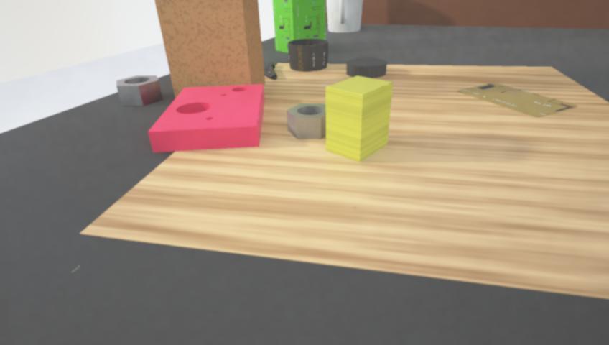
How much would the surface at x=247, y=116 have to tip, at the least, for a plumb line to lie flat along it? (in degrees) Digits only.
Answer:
90
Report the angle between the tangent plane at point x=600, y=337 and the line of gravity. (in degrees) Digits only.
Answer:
90
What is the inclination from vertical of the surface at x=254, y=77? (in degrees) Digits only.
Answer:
0
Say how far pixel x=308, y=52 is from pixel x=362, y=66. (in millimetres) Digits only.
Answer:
72
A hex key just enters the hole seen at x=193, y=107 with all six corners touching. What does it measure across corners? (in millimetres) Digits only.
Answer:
28
